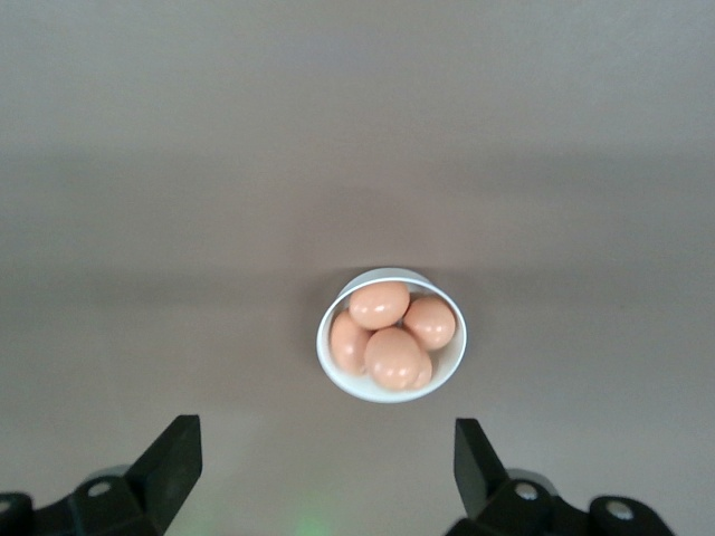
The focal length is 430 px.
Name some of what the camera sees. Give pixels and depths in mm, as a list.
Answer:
- bowl [332,369]: 358 mm

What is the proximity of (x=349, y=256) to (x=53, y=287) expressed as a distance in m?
0.26

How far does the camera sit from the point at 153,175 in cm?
33.2

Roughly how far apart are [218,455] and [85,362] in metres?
0.16

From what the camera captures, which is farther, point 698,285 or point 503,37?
point 698,285

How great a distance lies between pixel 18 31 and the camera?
290 mm

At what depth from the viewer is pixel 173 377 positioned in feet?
1.36

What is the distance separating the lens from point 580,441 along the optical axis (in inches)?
17.65

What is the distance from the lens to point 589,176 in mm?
334

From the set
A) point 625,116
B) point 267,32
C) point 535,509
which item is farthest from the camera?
point 625,116

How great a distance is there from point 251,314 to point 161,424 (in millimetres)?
168

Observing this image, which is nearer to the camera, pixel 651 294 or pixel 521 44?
pixel 521 44

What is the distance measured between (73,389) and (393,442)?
0.32 meters

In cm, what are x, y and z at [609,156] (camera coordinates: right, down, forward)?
(19.1, -8.6, 32.8)

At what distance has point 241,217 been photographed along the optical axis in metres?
0.35

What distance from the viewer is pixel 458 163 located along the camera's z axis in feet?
1.08

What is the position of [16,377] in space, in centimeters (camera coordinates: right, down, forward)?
(-33.1, 10.4, 41.2)

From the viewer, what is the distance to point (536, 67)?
302 millimetres
